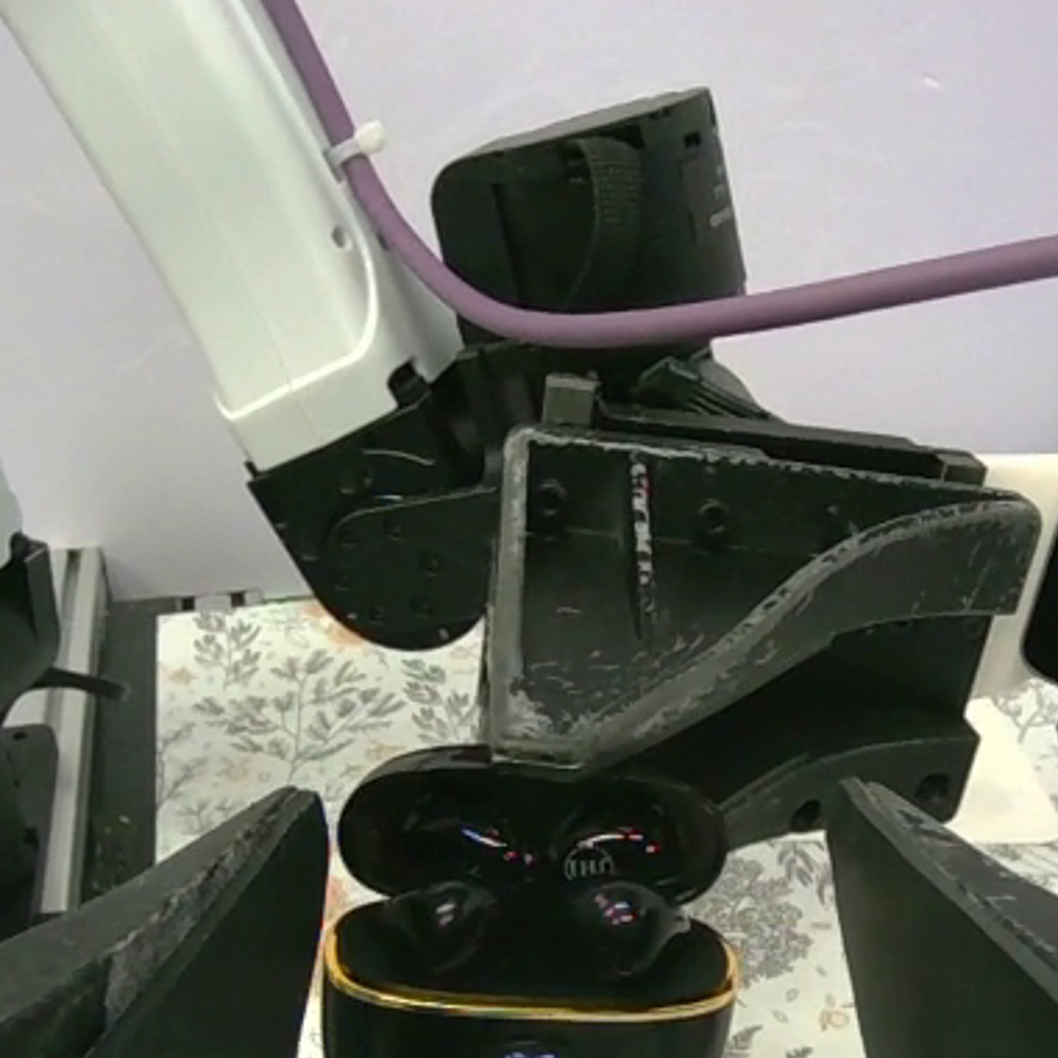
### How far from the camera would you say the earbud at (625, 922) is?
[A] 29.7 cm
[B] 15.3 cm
[B] 15.3 cm

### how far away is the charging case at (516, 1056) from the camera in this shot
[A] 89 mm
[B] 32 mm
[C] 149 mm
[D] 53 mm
[C] 149 mm

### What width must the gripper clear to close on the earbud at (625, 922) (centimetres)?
1.3 cm

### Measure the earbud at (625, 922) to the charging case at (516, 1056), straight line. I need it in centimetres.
2.1 cm

